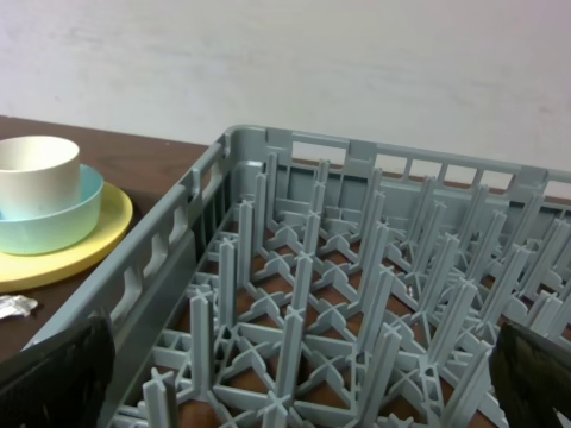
[request] Is the gap between the camera and point (534, 45) smaller than 0.26 m?
Options: No | Yes
[reply] No
[request] what is distance of point (87, 238) to the camera
Options: 1.493 m | 2.955 m | 0.381 m | 0.754 m
[reply] 0.381 m
[request] What is the Euclidean distance between point (534, 45) and point (338, 315)?
Options: 1.907 m | 0.456 m | 0.933 m
[reply] 0.456 m
[request] From this vantage point, how far off is point (338, 315)?
Options: 0.519 m | 0.308 m
[reply] 0.308 m
[request] When you look at this picture and think about how far things are from the camera, which would you say is nearer, point (427, 404) or point (271, 258)?
Options: point (271, 258) | point (427, 404)
[reply] point (427, 404)
[request] Is it the case that point (257, 313) is closer to the camera than point (273, 24)?
Options: Yes | No
[reply] Yes
